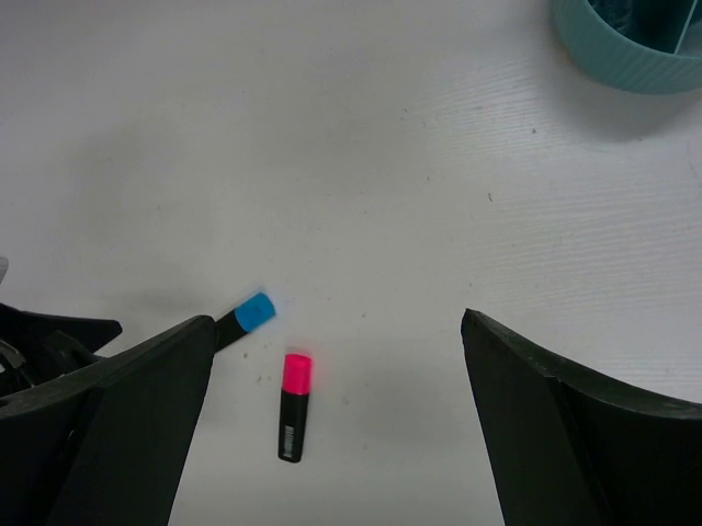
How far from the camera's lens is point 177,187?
428 mm

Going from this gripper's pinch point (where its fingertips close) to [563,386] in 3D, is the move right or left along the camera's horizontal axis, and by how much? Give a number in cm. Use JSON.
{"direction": "right", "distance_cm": 4.5}

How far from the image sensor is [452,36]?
340 millimetres

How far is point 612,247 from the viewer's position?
0.323 metres

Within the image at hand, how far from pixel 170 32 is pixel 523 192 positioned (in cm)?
35.9

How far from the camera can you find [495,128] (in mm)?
339

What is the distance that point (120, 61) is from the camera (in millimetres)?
432

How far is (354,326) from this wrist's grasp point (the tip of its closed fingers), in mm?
243

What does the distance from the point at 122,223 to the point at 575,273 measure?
0.434 metres

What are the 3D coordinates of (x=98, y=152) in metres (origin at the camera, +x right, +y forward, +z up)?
(-0.268, 0.452, 0.119)

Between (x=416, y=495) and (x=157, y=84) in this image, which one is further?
(x=157, y=84)

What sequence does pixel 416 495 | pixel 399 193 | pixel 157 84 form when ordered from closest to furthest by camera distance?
pixel 399 193 < pixel 416 495 < pixel 157 84

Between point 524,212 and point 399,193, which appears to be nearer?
point 524,212

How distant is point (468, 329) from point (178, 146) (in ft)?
1.234

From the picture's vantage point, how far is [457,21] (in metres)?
0.338

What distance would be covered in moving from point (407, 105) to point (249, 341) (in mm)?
261

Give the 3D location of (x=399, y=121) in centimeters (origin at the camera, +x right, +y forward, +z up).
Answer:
(3.9, 35.9, 12.0)

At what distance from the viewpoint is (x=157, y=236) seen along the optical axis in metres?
0.441

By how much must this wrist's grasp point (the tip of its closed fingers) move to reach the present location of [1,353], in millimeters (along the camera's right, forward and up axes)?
(-197, 97, -31)

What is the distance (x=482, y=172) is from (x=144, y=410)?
30.8cm

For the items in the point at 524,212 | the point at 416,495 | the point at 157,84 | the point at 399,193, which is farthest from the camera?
the point at 157,84

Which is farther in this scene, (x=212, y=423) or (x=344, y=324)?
(x=212, y=423)

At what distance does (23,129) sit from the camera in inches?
18.78

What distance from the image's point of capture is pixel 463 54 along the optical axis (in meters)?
0.339

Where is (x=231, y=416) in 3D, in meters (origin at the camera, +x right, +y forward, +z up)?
(-0.123, 0.438, -0.153)

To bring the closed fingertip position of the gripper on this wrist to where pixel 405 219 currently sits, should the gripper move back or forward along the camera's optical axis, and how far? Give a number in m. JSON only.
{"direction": "forward", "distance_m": 0.217}

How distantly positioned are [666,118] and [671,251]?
95 mm
